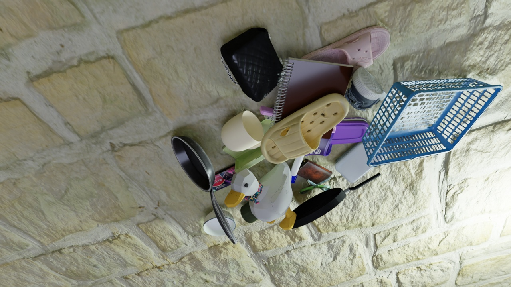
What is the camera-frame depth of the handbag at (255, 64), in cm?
89.5
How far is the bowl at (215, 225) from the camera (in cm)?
133.6
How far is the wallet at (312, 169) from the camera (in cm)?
124.6
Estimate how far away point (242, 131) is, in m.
0.988
